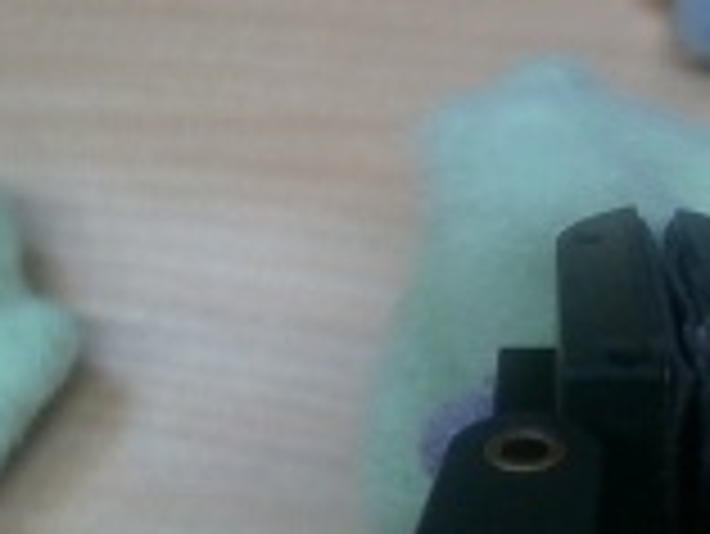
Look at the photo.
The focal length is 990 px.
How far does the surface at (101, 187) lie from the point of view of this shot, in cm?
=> 23.2 cm
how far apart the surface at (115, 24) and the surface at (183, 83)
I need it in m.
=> 0.029 m
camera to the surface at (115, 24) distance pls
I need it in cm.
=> 26.1 cm
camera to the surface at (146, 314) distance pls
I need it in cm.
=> 21.2 cm
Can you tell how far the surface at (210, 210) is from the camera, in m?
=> 0.224 m
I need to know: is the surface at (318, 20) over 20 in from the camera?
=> no
